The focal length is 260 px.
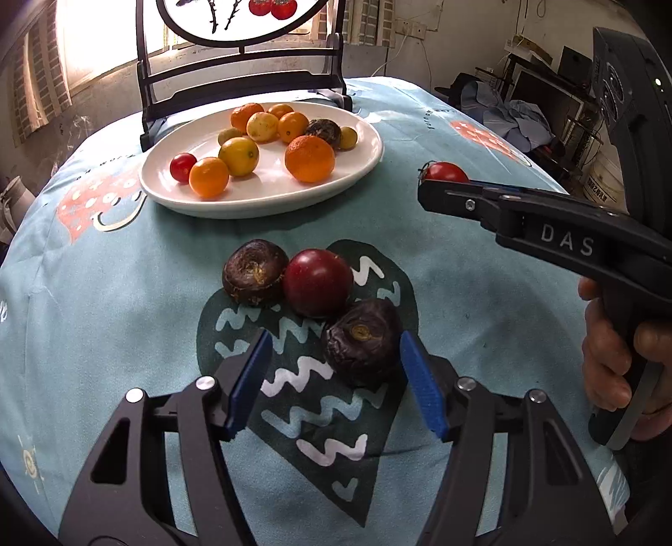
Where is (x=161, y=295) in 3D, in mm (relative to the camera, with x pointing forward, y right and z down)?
(145, -117, 20)

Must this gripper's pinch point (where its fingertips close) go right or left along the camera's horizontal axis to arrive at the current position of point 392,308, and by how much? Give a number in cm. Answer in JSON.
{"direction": "right", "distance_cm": 3.1}

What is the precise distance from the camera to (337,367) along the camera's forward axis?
0.121 m

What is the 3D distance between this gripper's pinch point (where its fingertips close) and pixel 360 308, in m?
0.019

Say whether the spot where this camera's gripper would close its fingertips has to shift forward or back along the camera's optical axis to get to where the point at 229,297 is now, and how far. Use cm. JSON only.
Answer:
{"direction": "forward", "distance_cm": 2.2}

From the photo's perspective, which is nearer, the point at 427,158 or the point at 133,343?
the point at 133,343

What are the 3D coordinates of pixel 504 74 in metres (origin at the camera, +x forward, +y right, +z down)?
(0.945, 0.989, -1.122)

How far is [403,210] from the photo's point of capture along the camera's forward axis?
0.217 metres

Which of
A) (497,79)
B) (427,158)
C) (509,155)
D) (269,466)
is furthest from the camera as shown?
(497,79)

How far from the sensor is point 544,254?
0.066 m

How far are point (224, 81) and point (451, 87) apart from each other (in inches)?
44.66

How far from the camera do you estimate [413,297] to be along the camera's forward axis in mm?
164

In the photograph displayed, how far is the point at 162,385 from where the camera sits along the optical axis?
0.364ft

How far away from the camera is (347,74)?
2.948 feet

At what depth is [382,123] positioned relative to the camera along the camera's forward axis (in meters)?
0.346

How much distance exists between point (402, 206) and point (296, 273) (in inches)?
5.19

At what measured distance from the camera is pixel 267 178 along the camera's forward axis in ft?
0.738

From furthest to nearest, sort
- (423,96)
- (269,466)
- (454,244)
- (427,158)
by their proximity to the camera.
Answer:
(423,96), (427,158), (454,244), (269,466)

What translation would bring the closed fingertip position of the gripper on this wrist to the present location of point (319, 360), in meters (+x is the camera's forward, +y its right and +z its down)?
(0.005, -0.009, 0.017)

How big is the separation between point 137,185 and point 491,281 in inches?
14.09

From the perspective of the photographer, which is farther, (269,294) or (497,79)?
(497,79)

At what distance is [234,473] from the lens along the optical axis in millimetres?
89

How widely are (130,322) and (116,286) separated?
1.52 inches

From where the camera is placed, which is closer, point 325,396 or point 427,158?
point 325,396

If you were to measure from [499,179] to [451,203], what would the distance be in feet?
0.717

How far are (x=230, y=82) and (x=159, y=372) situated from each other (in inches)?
17.36

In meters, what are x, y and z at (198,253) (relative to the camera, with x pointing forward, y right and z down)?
(0.170, -0.100, -0.009)
